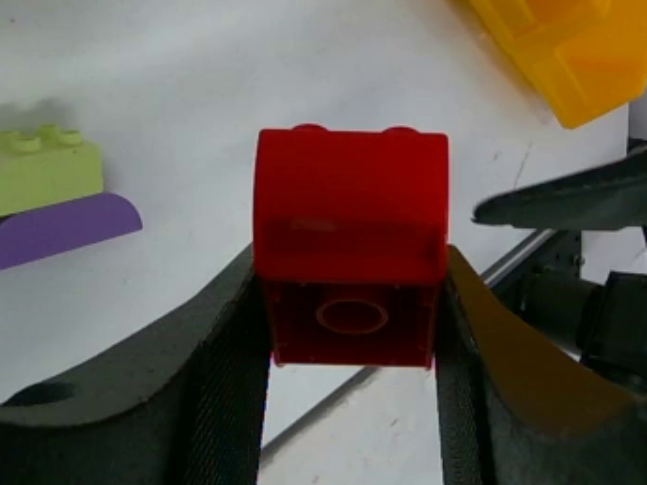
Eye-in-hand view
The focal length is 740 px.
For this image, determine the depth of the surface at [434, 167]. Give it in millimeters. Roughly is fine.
115 mm.
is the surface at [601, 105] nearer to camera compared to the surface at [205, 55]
Nope.
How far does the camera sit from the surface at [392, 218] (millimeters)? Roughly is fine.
115 mm.
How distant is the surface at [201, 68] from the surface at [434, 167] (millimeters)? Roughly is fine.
245 mm.
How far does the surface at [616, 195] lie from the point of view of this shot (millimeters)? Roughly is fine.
207 mm.
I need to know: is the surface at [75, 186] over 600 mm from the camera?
Nope.
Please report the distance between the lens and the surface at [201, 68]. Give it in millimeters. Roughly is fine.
338 mm.
